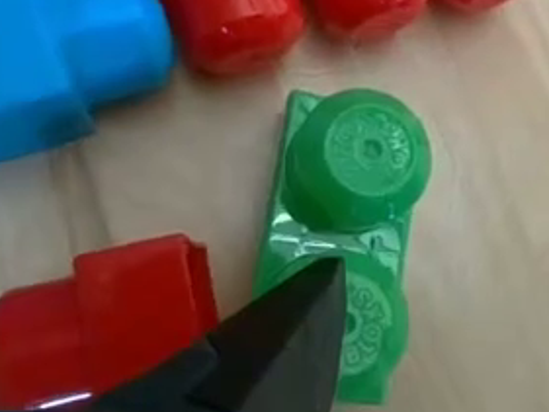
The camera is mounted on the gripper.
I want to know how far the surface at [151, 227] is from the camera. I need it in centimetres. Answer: 14.9 cm
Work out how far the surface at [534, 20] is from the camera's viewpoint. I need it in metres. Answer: 0.166 m
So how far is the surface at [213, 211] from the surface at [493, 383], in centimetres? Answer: 7.9 cm
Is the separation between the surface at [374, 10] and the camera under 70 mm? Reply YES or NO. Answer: NO
